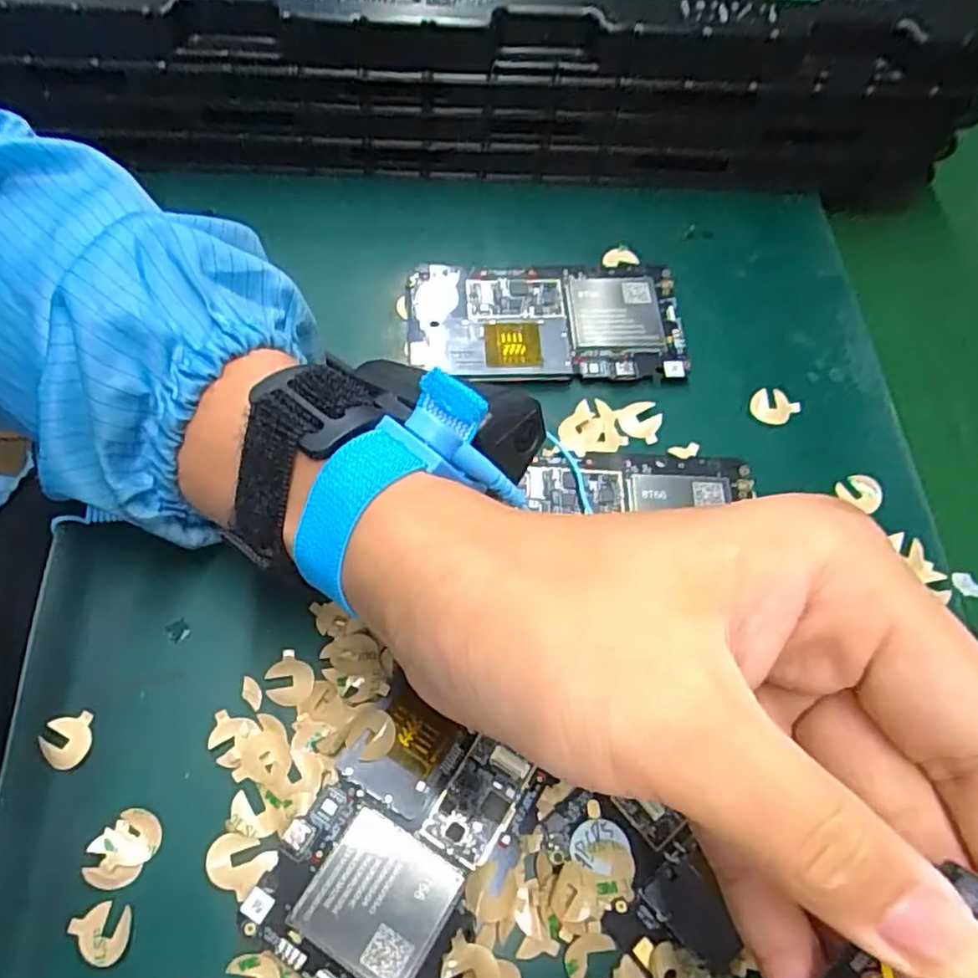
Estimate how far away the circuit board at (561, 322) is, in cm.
30.5
